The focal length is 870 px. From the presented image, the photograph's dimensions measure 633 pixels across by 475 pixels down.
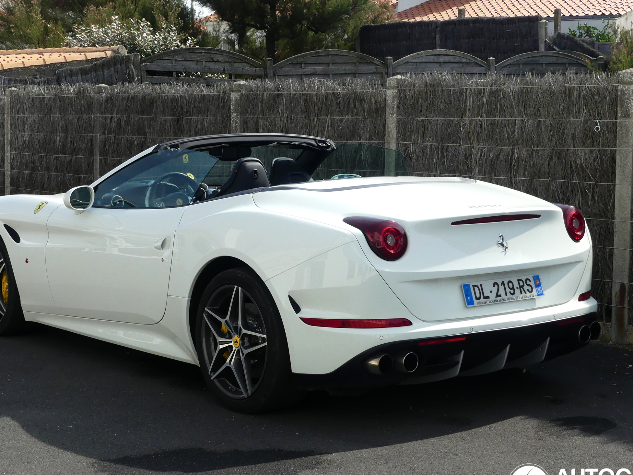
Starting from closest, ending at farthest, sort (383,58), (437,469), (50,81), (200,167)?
1. (437,469)
2. (200,167)
3. (50,81)
4. (383,58)

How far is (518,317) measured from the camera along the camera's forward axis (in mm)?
4196

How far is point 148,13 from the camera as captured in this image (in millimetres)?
31479

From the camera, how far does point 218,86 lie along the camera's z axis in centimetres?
882

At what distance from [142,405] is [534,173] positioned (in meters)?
3.32

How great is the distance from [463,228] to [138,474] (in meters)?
1.84

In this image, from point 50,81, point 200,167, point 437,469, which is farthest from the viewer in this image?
point 50,81

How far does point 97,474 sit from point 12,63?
17.1 meters

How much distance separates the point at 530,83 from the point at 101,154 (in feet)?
18.5

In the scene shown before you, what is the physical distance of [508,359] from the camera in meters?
4.24

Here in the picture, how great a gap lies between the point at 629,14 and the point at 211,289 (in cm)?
3919

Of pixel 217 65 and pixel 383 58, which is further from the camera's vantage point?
pixel 383 58

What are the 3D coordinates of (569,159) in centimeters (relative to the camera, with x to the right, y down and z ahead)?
(178, -55, 618)

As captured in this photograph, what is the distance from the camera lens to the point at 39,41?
97.1ft

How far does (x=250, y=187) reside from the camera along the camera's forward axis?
4.93 meters

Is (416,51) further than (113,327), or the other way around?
(416,51)

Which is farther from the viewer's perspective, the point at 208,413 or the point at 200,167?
the point at 200,167

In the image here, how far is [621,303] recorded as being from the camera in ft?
19.7

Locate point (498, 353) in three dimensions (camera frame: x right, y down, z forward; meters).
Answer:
(0.86, 0.55, 4.16)

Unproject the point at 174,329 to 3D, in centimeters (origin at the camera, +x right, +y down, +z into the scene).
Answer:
(-78, 50, 478)

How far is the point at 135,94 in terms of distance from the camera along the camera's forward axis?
9.71 m

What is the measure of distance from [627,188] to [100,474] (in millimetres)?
3905

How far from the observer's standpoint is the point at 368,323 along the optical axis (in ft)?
12.9
